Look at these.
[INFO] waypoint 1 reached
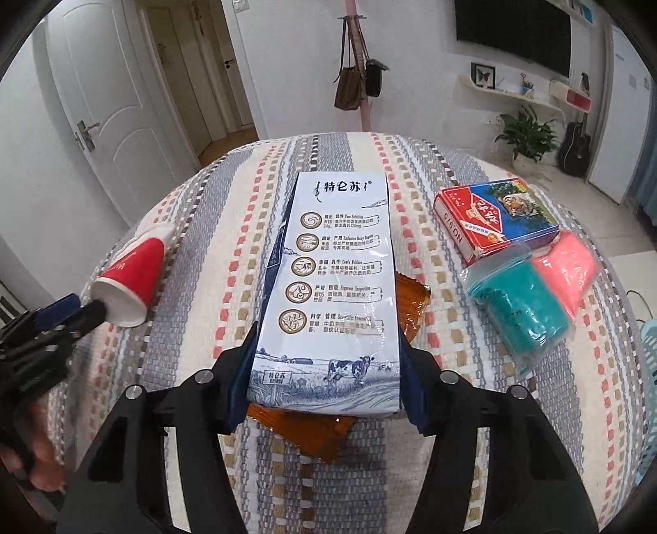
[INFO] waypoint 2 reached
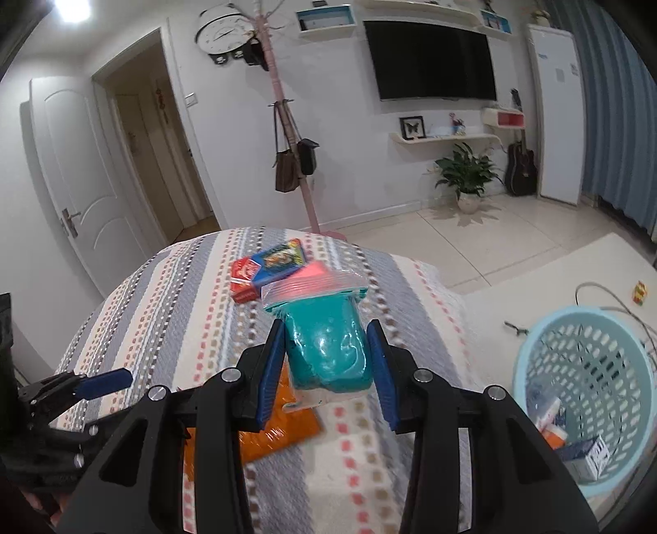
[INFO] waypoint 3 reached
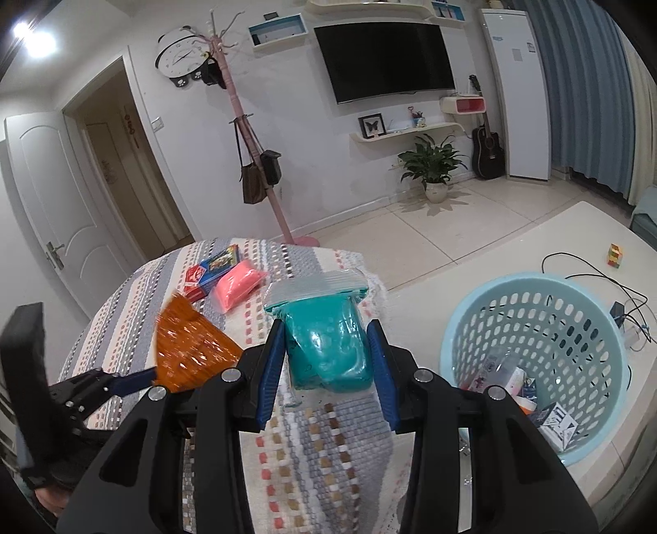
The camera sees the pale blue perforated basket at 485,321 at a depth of 31 centimetres.
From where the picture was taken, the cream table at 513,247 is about 68 centimetres away.
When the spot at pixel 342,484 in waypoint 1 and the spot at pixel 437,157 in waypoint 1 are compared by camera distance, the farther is the spot at pixel 437,157 in waypoint 1.
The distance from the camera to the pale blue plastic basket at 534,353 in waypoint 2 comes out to 23 centimetres.
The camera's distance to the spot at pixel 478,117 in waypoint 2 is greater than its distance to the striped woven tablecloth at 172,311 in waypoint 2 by 127 centimetres.
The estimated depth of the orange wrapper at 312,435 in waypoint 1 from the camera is 10 centimetres.
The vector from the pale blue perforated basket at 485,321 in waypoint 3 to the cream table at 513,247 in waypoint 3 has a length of 55 centimetres.
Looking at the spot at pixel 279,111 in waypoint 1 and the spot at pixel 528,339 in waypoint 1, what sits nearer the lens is the spot at pixel 528,339 in waypoint 1.
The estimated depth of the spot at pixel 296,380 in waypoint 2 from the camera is 10 centimetres.
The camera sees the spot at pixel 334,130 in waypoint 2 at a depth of 154 centimetres.
